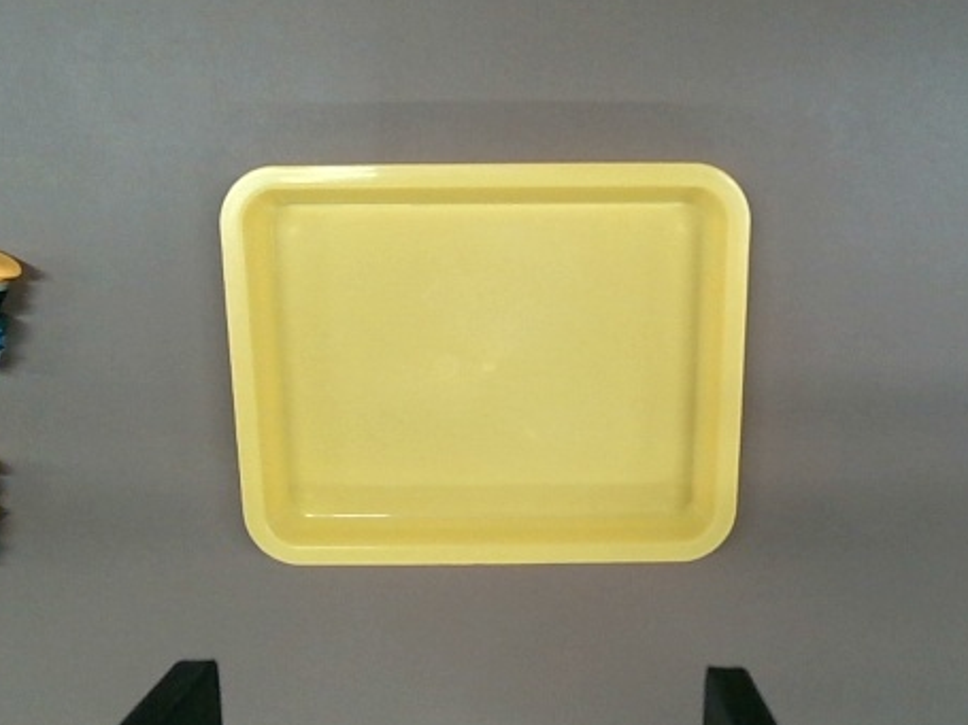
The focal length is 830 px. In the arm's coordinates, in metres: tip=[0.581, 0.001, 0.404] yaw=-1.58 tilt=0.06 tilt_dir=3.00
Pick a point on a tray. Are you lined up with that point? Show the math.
Tray: pixel (486, 356)
Going straight down, the gripper lands at: (509, 369)
Error right in the picture: about -0.016 m
Error up in the picture: about 0.010 m
Picture right, in the arm's axes = (cos(yaw), sin(yaw)) = (cos(-1.58), sin(-1.58)) = (-0.009, -1.000)
Picture up, in the arm's axes = (-sin(yaw), cos(yaw)) = (1.000, -0.009)
Move = error right * picture right + error up * picture up = -0.016 * (-0.009, -1.000) + 0.010 * (1.000, -0.009) = (0.010, 0.016) m
Target = tip + move = (0.581, 0.001) + (0.010, 0.016) = (0.591, 0.017) m
Length of the move = sqrt(0.010^2 + 0.016^2) = 0.019 m
Lined up (within 0.02 m)? 0.019 < 0.02, so yes
